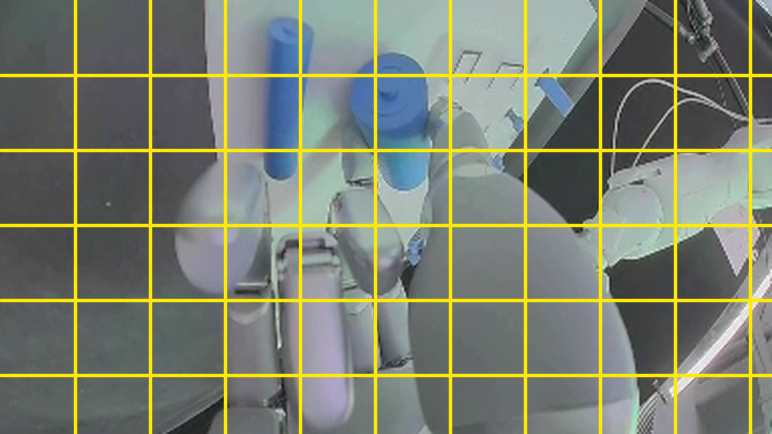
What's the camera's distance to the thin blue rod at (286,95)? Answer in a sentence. From the viewpoint of this photo, the thin blue rod at (286,95) is 7.8 cm away.
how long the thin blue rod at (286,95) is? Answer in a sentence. The span of the thin blue rod at (286,95) along its longest direction is 4.9 cm.
